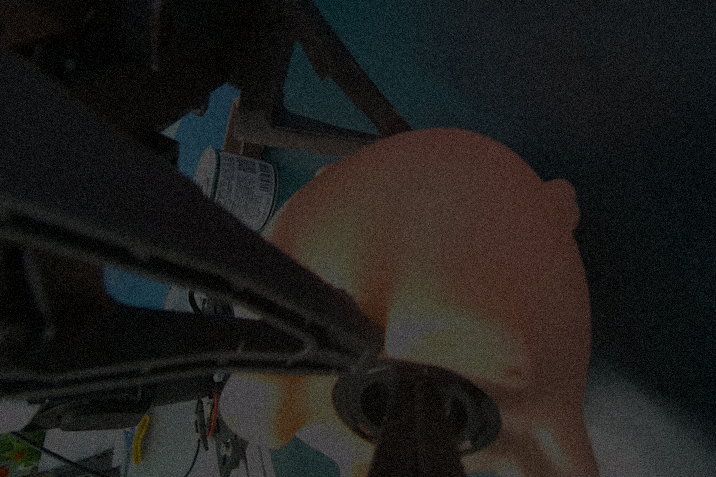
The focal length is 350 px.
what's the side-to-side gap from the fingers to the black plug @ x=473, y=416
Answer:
Right 17 mm
